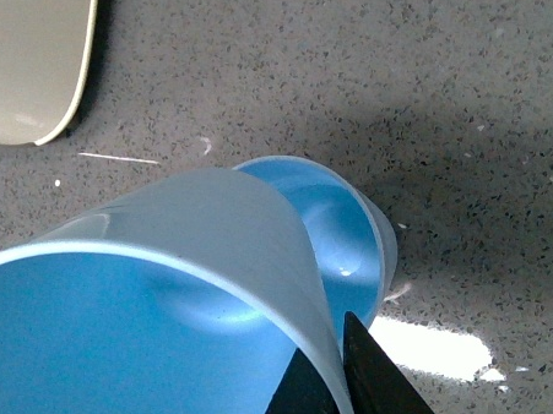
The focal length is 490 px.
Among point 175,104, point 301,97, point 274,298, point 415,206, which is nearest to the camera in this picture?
point 274,298

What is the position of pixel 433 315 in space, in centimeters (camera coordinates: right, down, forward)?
(7.3, 5.0, 22.5)

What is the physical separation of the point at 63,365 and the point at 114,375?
0.64 inches

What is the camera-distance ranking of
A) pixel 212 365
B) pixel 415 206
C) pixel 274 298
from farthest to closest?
pixel 415 206
pixel 212 365
pixel 274 298

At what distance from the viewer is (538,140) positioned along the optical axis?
0.685ft

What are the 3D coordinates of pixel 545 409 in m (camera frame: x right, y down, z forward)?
(0.115, 0.087, 0.206)

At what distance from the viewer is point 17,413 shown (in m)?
0.10

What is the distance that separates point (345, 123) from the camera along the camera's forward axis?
0.24 m

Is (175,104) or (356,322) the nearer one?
(356,322)

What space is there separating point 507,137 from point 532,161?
15 millimetres

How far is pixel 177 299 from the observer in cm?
16.4

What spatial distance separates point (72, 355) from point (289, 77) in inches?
7.12

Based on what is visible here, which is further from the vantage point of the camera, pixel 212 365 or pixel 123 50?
pixel 123 50

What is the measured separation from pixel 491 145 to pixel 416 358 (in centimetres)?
10.4

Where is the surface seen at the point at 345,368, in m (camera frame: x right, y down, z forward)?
(0.012, 0.027, 0.082)

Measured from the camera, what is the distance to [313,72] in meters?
0.25

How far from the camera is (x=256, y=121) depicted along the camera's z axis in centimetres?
26.4

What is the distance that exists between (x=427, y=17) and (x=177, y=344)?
0.18 m

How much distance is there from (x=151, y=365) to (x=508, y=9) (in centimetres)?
20.6

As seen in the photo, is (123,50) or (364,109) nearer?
(364,109)

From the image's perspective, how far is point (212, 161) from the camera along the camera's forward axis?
0.903 ft

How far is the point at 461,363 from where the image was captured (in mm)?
220

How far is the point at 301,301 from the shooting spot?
8.5cm
